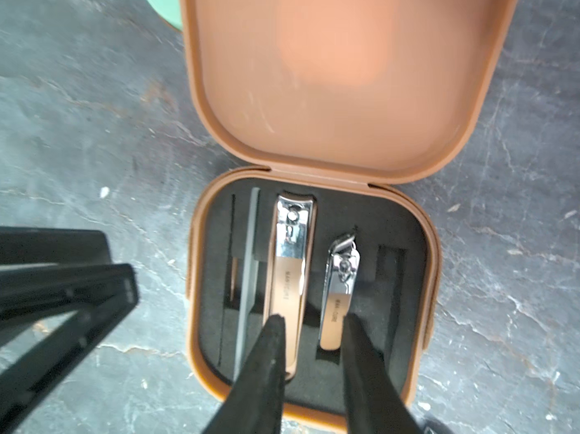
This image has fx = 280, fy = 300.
* **TCP aim correction toward the small clipper @ (344, 256):** 1.3 cm right, 0.4 cm up
* **the grey nail file @ (251, 266) left or right of hand:** left
* **gripper lateral delta to the brown case @ (344, 38):** 1.0 cm right
* **end effector approach offset of the grey nail file @ (251, 266):** 3.6 cm
* **gripper advance to level with the small clipper @ (344, 256):** 3.5 cm
